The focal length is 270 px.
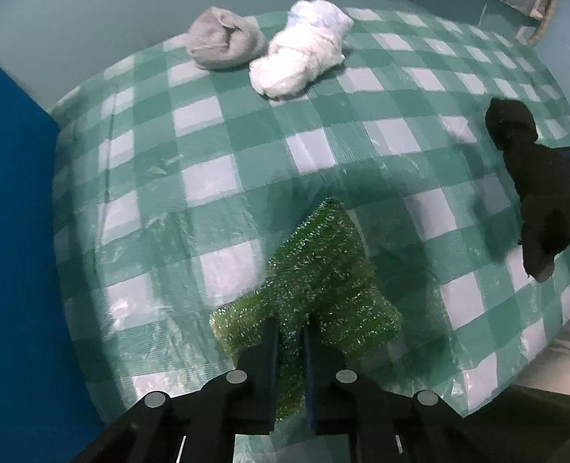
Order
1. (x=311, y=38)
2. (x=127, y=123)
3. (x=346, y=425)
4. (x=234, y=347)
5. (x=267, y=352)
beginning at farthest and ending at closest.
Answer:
(x=127, y=123)
(x=311, y=38)
(x=234, y=347)
(x=267, y=352)
(x=346, y=425)

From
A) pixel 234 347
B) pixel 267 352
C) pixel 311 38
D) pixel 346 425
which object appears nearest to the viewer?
pixel 346 425

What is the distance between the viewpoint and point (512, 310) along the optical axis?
131 millimetres

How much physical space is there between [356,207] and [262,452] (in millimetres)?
155

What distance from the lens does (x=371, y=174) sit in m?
0.16

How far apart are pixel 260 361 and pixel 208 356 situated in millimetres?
58

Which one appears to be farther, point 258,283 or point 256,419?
point 258,283

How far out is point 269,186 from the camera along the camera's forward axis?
0.16 metres

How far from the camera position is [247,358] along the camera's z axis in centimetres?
8.9

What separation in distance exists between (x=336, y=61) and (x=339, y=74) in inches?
0.85

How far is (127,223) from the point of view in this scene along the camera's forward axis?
0.15 metres

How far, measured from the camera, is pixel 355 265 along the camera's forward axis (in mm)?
126

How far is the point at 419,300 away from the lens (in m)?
0.14

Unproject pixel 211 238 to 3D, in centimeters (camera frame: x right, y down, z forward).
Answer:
(-4.2, 0.4, 14.7)

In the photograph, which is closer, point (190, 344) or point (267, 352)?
point (267, 352)

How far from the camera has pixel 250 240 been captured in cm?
14.7

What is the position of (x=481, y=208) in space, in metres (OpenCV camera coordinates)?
(0.139, -0.020, 0.152)

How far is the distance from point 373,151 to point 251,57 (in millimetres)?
123

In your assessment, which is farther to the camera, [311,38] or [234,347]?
[311,38]

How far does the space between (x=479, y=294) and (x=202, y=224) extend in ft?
0.59

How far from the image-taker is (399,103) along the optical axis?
176 mm

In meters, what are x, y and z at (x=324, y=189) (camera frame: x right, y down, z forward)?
(0.023, -0.025, 0.155)

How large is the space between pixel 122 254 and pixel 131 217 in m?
0.03
